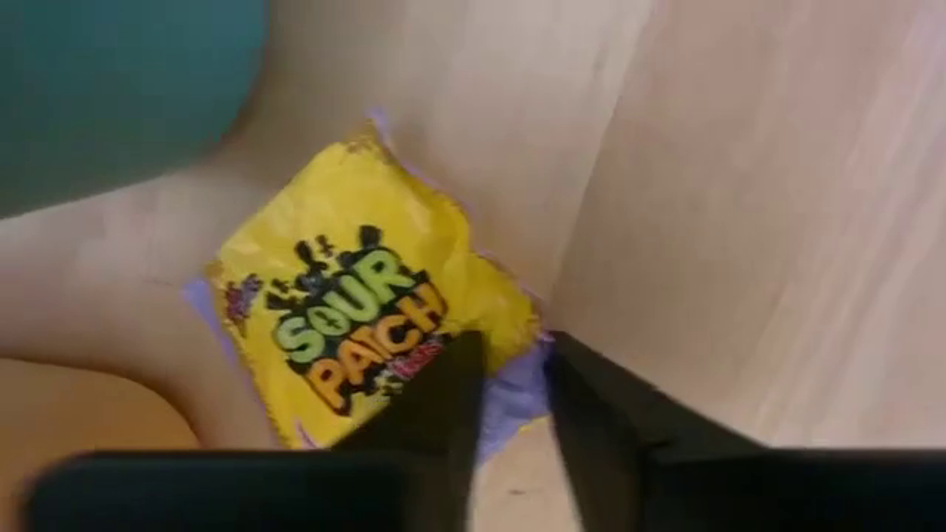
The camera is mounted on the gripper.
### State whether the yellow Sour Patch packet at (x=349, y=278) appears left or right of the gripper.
left

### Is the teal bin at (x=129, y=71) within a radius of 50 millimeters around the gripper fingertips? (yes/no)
no

